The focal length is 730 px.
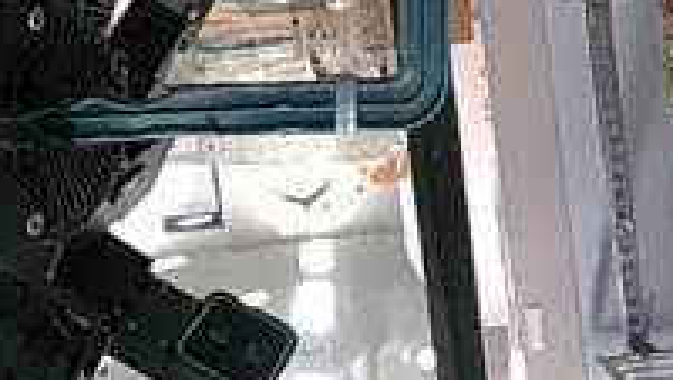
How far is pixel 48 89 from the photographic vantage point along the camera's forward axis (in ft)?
0.520

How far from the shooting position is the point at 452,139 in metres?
1.323

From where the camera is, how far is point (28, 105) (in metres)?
0.156

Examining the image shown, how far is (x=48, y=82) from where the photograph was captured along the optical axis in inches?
6.22

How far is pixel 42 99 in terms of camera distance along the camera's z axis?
0.158 meters

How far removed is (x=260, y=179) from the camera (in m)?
1.374

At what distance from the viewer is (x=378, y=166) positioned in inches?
53.45
